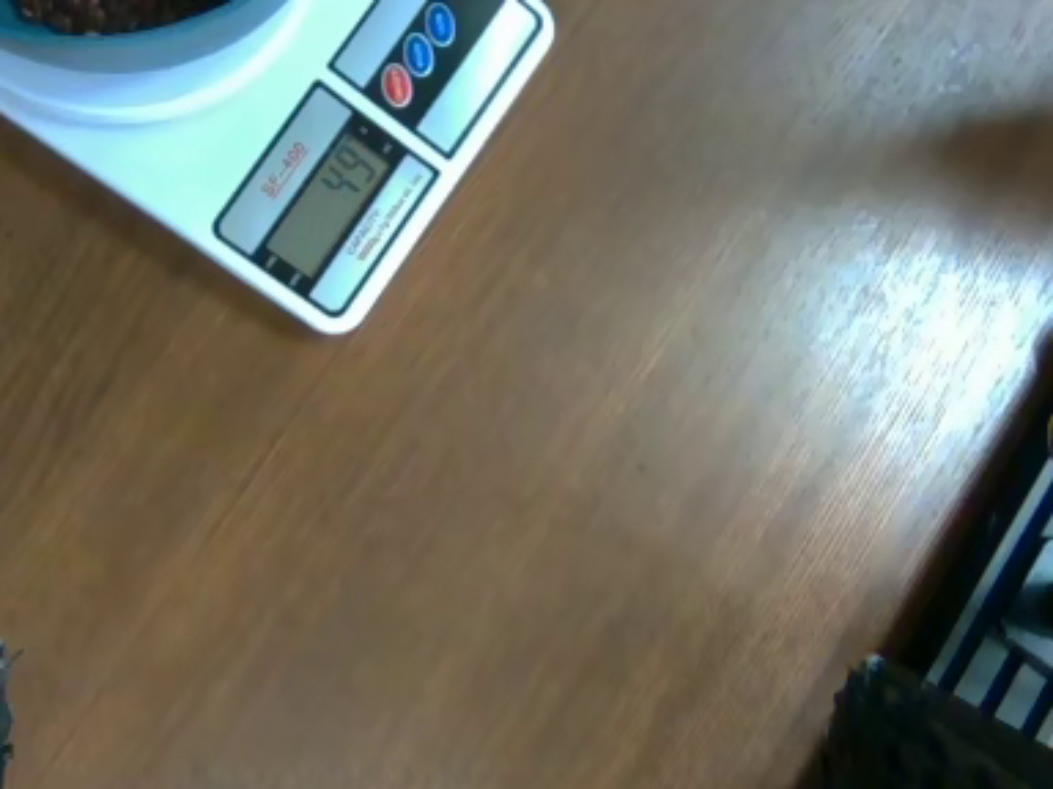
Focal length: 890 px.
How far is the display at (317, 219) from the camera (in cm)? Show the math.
Real size ≈ 5.0 cm
Edges: (289, 261), (368, 149)
Size in the image = √((368 − 289)² + (261 − 149)²) = 137 px
Depth = focal length × real size ÷ size in the image = 890 × 5.0 ÷ 137 = 32.5 cm
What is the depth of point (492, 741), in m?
0.341
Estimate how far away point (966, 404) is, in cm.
37.6
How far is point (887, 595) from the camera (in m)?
0.367
